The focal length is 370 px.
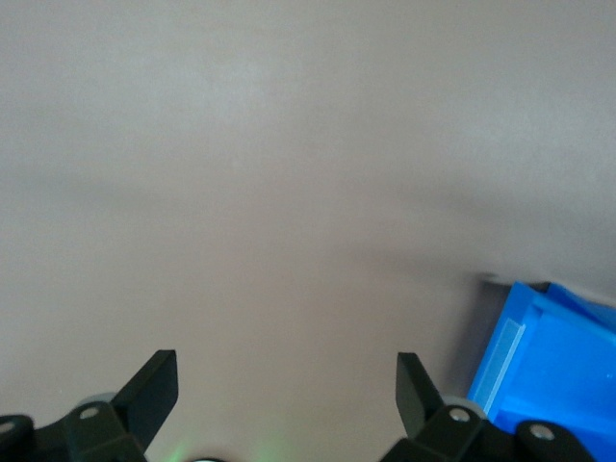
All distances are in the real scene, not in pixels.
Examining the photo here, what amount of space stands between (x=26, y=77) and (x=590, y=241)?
0.803 metres

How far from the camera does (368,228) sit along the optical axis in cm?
52.4

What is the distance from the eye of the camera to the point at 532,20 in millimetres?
441

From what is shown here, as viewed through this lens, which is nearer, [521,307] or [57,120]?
[521,307]

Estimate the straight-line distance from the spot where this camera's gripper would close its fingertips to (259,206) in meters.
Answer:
0.384

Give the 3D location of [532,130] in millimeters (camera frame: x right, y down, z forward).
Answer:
(284, -134, 473)

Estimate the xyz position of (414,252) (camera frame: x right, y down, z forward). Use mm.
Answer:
(146, 25, 528)

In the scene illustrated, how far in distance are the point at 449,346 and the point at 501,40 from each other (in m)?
0.421

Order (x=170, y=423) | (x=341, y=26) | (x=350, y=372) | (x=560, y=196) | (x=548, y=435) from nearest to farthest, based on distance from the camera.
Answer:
1. (x=548, y=435)
2. (x=341, y=26)
3. (x=560, y=196)
4. (x=350, y=372)
5. (x=170, y=423)

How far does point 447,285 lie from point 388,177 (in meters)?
0.179

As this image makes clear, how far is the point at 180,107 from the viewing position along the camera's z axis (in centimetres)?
50.2

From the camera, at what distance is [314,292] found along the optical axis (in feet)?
1.823

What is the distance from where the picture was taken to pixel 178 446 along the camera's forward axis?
654mm

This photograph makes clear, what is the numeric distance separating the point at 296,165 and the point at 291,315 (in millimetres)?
226

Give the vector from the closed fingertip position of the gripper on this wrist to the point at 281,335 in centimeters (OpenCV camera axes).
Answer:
(-3.5, 9.4, 41.5)

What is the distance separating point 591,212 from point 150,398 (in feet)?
1.875

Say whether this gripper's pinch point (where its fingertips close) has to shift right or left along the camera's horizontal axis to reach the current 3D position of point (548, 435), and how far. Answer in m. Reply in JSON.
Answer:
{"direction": "right", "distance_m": 0.070}

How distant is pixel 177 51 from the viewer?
1.586 feet

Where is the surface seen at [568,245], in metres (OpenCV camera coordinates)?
(0.353, 0.015, 0.507)

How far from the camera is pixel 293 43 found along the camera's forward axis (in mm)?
470

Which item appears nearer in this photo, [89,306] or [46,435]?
[46,435]

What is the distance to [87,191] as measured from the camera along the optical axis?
544 mm

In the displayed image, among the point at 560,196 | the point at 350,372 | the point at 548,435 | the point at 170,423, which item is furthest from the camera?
the point at 170,423

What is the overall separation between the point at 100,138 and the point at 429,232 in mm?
480

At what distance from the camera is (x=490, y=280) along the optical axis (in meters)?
0.529

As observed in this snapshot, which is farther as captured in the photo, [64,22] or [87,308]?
[87,308]

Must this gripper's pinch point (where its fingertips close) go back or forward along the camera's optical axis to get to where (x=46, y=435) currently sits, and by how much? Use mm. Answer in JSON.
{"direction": "back", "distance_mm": 61}
